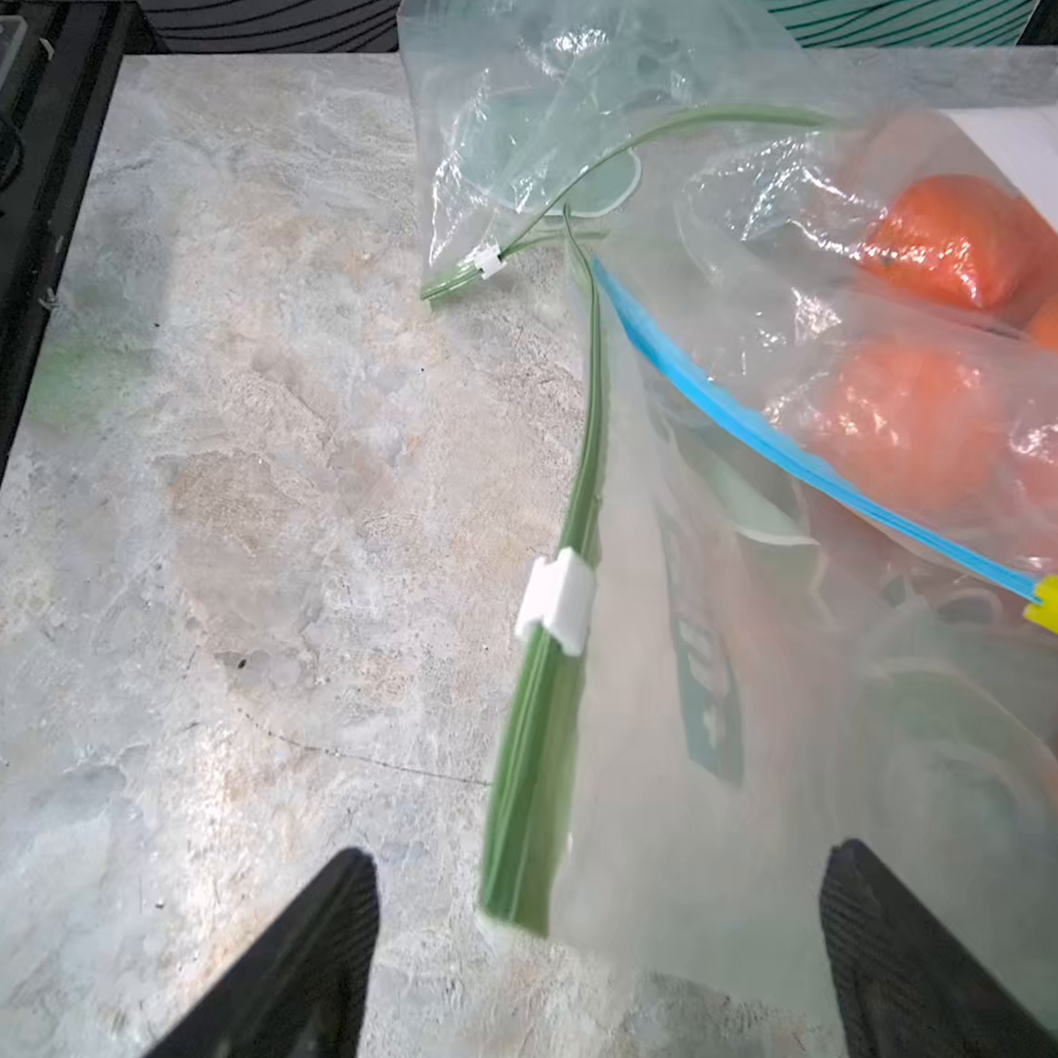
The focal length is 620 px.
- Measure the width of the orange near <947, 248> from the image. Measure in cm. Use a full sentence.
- For the orange near <947, 248>, the width is 5.0 cm.
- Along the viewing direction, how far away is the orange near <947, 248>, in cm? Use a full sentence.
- The scene depth at the orange near <947, 248> is 21.3 cm.
